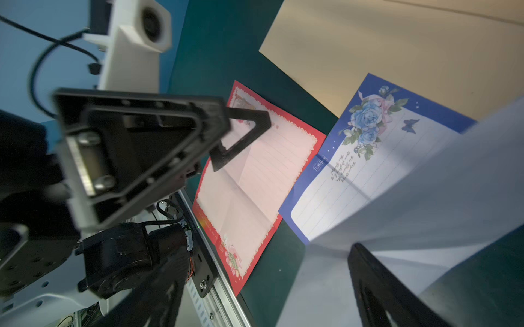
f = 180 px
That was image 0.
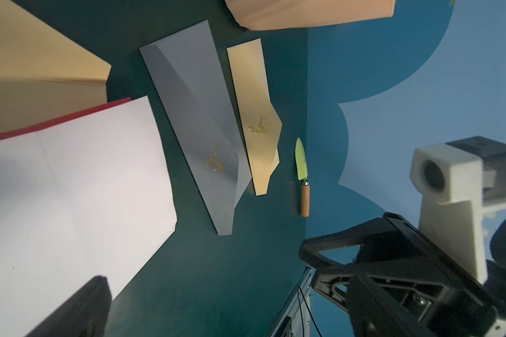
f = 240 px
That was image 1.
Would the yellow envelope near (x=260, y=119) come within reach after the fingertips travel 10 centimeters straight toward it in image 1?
no
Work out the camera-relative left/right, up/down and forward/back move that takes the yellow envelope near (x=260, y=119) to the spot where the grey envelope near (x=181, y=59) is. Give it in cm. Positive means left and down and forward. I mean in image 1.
[9.2, -4.9, -10.5]
